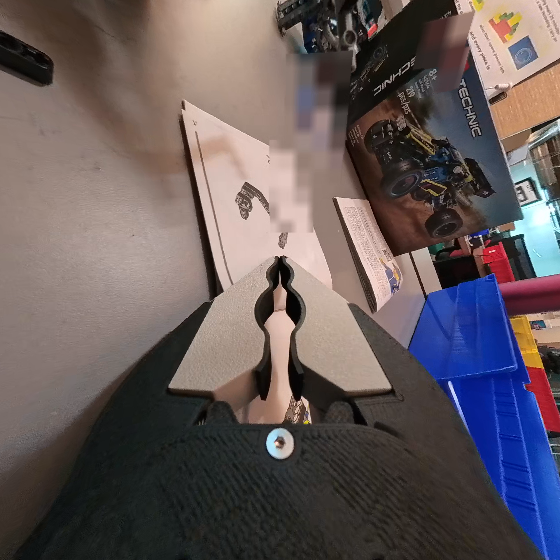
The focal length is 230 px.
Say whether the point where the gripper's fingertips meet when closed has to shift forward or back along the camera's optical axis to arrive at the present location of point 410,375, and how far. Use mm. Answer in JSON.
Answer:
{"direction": "back", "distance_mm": 85}

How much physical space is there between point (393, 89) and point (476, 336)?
0.301 metres

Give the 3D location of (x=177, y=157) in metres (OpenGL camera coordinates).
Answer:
(-0.058, 0.069, -0.132)

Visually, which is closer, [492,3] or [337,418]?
[337,418]

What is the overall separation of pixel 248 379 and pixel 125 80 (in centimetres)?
15.8

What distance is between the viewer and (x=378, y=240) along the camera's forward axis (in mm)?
315

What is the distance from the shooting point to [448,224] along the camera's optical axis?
29.2 centimetres

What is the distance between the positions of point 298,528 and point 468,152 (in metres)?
0.349

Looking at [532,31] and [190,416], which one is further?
[532,31]

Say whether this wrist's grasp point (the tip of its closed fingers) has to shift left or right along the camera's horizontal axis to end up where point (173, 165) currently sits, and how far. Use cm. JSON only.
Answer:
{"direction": "left", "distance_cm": 5.8}

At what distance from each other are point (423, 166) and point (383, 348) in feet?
0.977

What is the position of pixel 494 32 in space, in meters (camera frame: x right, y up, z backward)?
(0.277, 0.319, -0.303)

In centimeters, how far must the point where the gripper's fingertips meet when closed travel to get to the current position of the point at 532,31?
45.8

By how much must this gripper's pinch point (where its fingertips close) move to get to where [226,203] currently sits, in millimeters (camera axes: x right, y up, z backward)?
(-33, 33, 7)

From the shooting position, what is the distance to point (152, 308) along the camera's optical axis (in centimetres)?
10.4

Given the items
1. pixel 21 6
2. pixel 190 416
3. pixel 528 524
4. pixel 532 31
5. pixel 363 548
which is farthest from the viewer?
pixel 532 31

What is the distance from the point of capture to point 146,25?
138 millimetres

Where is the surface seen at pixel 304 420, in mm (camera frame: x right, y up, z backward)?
(14, -84, -140)

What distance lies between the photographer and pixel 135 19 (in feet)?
0.437

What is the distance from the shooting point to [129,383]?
0.065 metres

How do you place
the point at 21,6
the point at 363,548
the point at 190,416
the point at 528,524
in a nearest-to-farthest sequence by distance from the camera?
1. the point at 363,548
2. the point at 190,416
3. the point at 21,6
4. the point at 528,524

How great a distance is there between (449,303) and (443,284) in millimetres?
1553

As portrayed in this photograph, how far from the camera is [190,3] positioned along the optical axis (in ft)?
0.556

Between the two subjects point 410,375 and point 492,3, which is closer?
point 410,375

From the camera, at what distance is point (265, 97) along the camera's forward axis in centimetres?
21.1

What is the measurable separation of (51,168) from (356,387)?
0.134 meters

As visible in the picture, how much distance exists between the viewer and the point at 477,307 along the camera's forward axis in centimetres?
32.3
